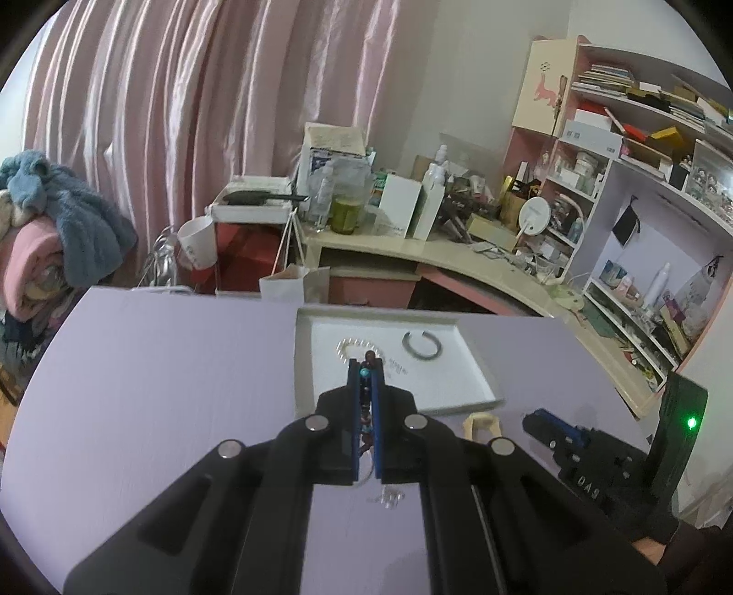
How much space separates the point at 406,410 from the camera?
0.08m

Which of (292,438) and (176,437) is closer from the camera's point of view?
(292,438)

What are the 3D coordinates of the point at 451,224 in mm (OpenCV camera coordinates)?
(326, -283, 1005)

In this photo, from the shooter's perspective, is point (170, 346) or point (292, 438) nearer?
point (292, 438)

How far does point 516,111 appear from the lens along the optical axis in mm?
981

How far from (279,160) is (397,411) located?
103.8 centimetres

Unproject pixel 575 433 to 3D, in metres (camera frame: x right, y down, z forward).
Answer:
(0.177, 0.113, 0.168)

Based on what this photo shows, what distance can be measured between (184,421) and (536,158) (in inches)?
64.66

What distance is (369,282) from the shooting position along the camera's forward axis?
876 mm

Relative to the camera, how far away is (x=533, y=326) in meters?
0.62

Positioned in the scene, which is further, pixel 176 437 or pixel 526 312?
pixel 526 312

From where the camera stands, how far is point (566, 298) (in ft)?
2.69

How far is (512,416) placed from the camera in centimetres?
37.4

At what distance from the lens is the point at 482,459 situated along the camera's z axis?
6.2cm

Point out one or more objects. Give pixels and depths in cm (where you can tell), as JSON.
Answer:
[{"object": "white tray", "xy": [477, 362], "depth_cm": 44.4}, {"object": "dark red bead string", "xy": [367, 394]}]

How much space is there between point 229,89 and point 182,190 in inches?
15.83

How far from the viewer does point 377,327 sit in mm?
480

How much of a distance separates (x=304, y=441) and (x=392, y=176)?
83.6 centimetres
